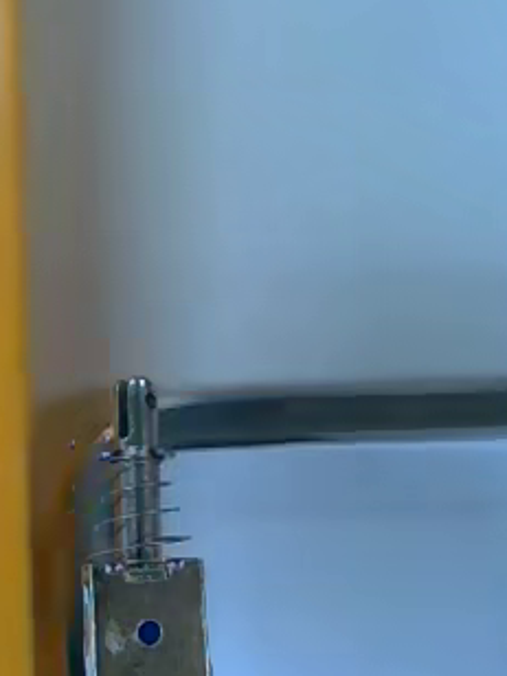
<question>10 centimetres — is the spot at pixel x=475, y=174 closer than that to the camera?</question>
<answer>No</answer>
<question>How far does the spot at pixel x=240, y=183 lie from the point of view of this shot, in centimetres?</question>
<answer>24.6 centimetres</answer>
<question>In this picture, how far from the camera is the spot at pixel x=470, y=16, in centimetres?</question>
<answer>24.8 centimetres</answer>
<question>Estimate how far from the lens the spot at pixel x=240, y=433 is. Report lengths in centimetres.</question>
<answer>25.0 centimetres</answer>
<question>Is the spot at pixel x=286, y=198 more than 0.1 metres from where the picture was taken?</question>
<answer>Yes</answer>
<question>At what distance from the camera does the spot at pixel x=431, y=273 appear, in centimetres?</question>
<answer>25.8 centimetres</answer>
